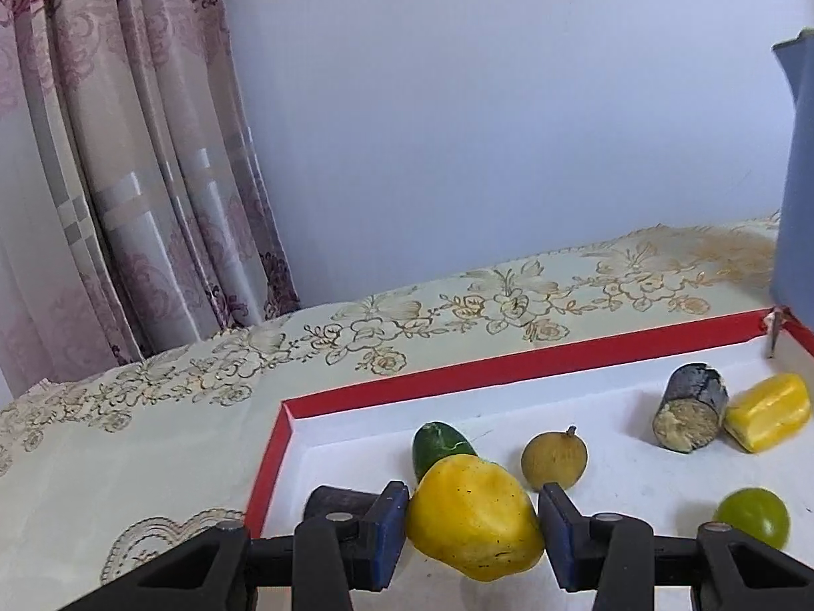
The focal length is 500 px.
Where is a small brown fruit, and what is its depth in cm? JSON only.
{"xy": [553, 458], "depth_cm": 22.0}
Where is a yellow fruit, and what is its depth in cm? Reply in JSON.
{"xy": [472, 518], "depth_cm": 12.9}
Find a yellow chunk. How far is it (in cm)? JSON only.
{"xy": [772, 409], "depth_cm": 22.2}
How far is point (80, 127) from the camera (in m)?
0.493
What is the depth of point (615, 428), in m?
0.263
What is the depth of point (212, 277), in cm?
83.2
